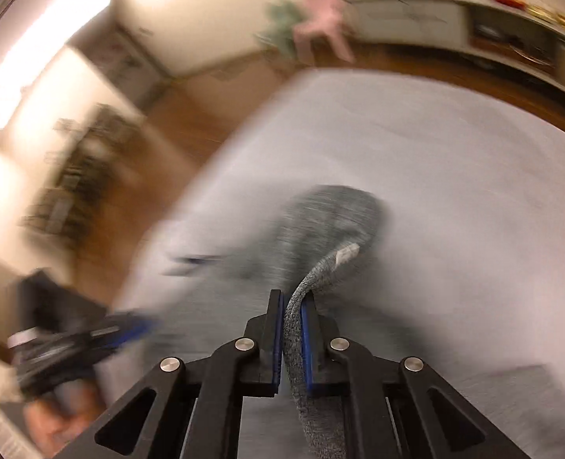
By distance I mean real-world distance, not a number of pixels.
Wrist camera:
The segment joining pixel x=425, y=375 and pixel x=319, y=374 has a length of 3.6 cm.
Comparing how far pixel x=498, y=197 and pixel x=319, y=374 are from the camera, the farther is pixel x=498, y=197.
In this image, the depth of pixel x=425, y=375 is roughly 5.8 cm.
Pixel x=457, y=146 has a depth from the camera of 22.8 cm.
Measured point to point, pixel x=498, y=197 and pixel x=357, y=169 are 17.3 cm apart.
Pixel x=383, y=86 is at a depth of 33.4 cm.
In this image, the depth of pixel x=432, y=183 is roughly 22.5 cm.
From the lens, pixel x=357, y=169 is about 27.6 cm away.
